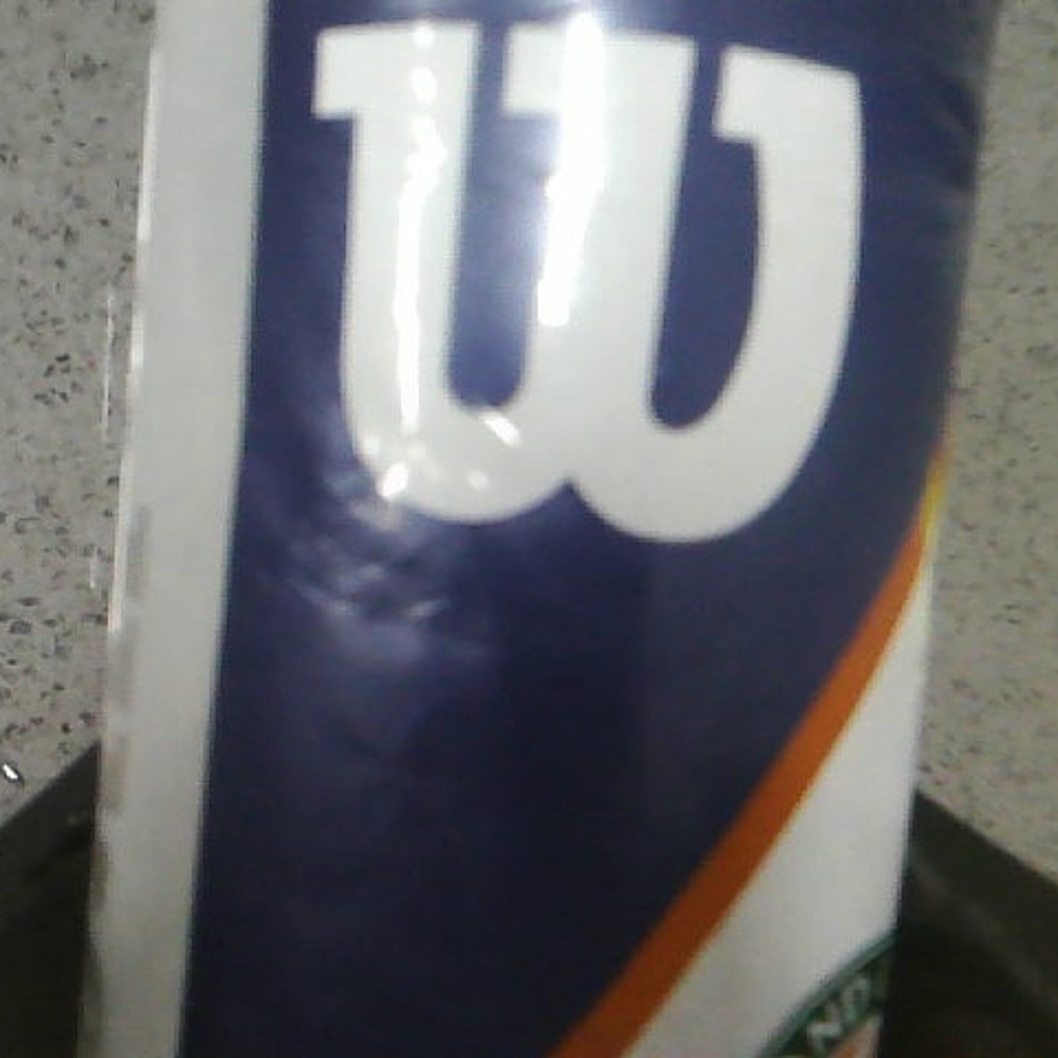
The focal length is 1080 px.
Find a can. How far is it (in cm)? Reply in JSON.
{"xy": [547, 325], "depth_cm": 6.3}
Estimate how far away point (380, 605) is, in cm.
6.5
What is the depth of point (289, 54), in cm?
6.2
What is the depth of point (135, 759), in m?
0.072
